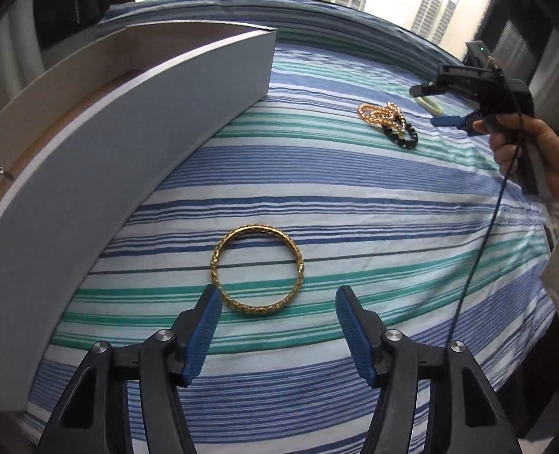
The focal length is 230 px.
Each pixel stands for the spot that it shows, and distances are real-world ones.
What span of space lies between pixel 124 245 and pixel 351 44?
0.666 m

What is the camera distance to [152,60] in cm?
27.8

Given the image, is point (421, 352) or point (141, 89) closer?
point (421, 352)

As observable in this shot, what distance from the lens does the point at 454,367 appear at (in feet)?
0.172

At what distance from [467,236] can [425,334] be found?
0.150 metres

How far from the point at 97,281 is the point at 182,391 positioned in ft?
0.344

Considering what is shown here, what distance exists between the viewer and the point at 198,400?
0.366 ft

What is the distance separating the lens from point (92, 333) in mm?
116

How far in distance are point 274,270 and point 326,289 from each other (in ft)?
0.136

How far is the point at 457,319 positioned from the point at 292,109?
1.021ft

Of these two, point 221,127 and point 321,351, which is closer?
point 321,351

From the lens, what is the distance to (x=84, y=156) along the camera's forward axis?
9.8cm

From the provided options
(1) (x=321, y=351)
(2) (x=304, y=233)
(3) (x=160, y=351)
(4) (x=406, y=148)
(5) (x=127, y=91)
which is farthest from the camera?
(4) (x=406, y=148)

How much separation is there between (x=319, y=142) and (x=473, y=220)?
23.5 centimetres

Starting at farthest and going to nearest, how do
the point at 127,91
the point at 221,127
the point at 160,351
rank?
1. the point at 221,127
2. the point at 127,91
3. the point at 160,351

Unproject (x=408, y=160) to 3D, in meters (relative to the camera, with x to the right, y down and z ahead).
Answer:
(0.172, -0.088, 0.265)

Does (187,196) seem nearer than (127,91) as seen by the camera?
No

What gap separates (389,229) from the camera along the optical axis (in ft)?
0.663

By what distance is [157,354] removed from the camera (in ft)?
0.208

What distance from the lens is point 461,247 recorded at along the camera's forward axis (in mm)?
207

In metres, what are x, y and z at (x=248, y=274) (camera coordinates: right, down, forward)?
(-0.022, 0.034, 0.162)

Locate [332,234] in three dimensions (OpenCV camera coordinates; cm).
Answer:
(4.4, 0.6, 19.0)

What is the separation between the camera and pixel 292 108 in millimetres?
276
